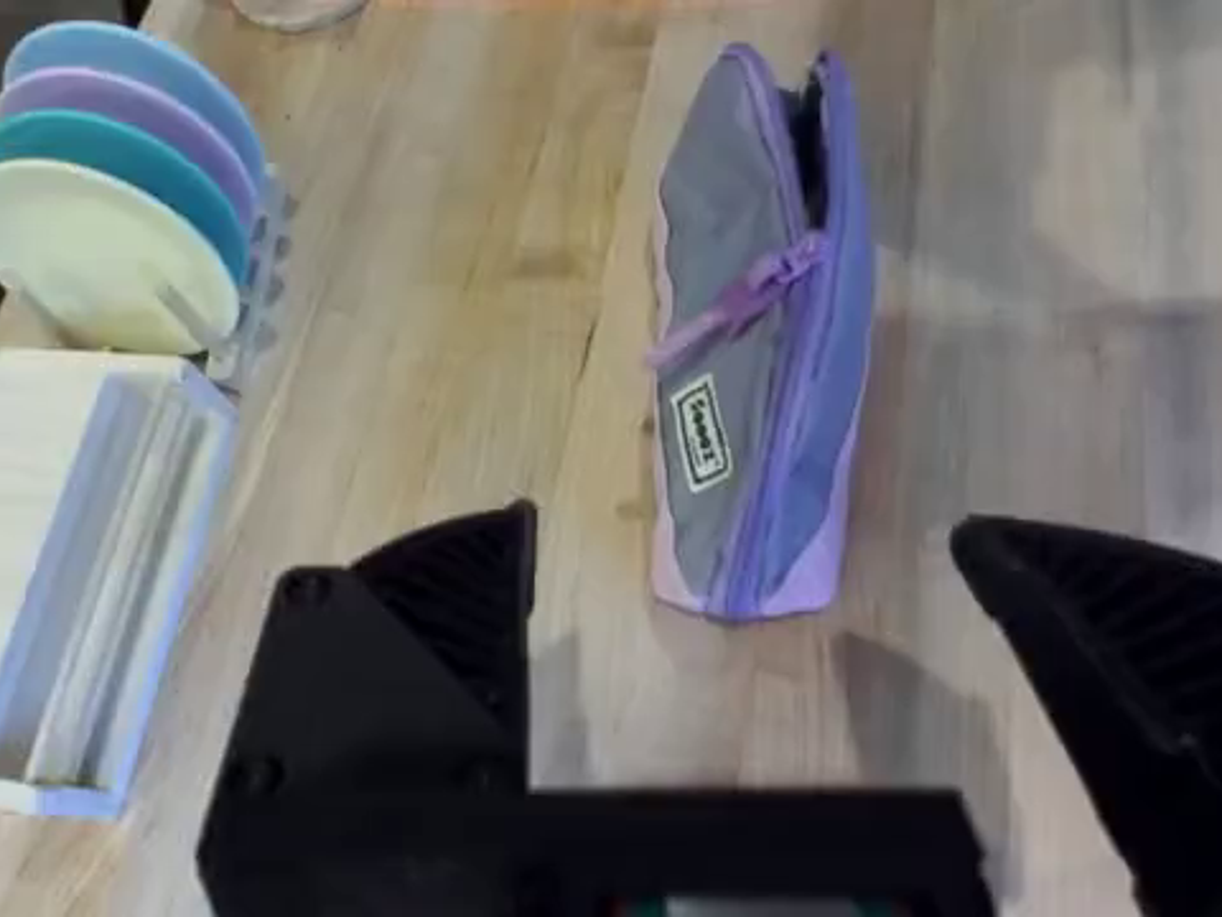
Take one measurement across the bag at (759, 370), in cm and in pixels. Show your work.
Real size ≈ 20.3 cm
Endpoints: (750, 621), (771, 73)
Apparent size = sqrt((771 - 750)^2 + (621 - 73)^2) = 548 px
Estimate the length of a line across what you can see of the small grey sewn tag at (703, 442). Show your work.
Real size ≈ 4.0 cm
Endpoints: (691, 383), (712, 485)
Apparent size = sqrt((712 - 691)^2 + (485 - 383)^2) = 104 px
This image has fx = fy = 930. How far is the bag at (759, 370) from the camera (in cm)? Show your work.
Distance = focal length * real size / apparent size = 930 * 20.3 / 548 = 34.5 cm
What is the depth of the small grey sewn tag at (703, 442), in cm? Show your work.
Distance = focal length * real size / apparent size = 930 * 4.0 / 104 = 35.8 cm
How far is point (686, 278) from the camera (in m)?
0.374
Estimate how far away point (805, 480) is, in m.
0.322
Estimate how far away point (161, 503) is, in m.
0.408
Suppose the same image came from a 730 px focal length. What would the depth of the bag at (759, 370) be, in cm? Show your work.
Distance = focal length * real size / apparent size = 730 * 20.3 / 548 = 27.0 cm
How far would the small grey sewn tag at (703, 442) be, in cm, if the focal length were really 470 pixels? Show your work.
Distance = focal length * real size / apparent size = 470 * 4.0 / 104 = 18.1 cm
